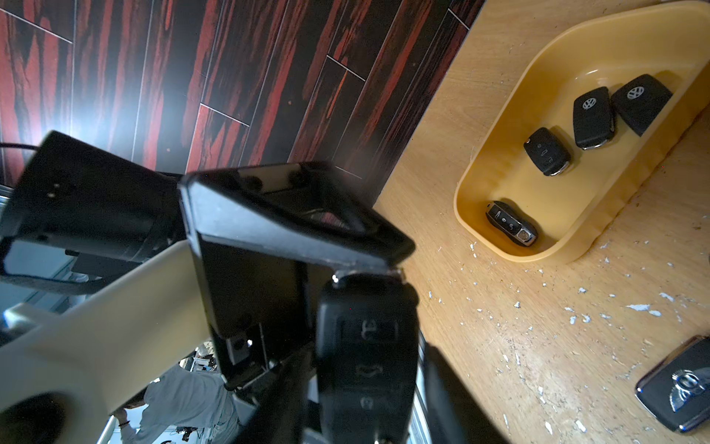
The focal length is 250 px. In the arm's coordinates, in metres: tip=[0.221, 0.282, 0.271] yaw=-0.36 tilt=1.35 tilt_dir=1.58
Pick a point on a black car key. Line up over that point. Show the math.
Black car key: at (364, 346)
Going straight down, the gripper lands at: (360, 361)
Gap right in the image ≈ 0.014 m
Gap up in the image ≈ 0.001 m
Image right, in the arm's axes = (cos(yaw), sin(yaw)) = (cos(-0.36), sin(-0.36)) = (0.936, -0.352)
Image up, in the arm's axes = (-sin(yaw), cos(yaw)) = (0.352, 0.936)
Move = gap right * image right + gap up * image up = 0.014 * (0.936, -0.352) + 0.001 * (0.352, 0.936) = (0.013, -0.004) m
Goal = tip + move = (0.221, 0.282) + (0.013, -0.004) = (0.234, 0.278) m
Length of the move = sqrt(0.013^2 + (-0.004)^2) = 0.014 m
Lined up to begin with (within 0.02 m)? 0.014 < 0.02, so yes
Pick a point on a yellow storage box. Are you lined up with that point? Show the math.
Yellow storage box: at (465, 184)
Going straight down, the gripper lands at: (360, 361)
Gap right in the image ≈ -0.042 m, after correcting for the viewing angle (in raw pixels, the point is right of the landing spot)
Gap up in the image ≈ 0.244 m
Image right, in the arm's axes = (cos(yaw), sin(yaw)) = (cos(-0.36), sin(-0.36)) = (0.936, -0.352)
Image up, in the arm's axes = (-sin(yaw), cos(yaw)) = (0.352, 0.936)
Move = gap right * image right + gap up * image up = -0.042 * (0.936, -0.352) + 0.244 * (0.352, 0.936) = (0.047, 0.243) m
Goal = tip + move = (0.221, 0.282) + (0.047, 0.243) = (0.268, 0.525) m
Length of the move = sqrt(0.047^2 + 0.243^2) = 0.248 m
Lined up (within 0.02 m)? 0.248 >= 0.02, so no
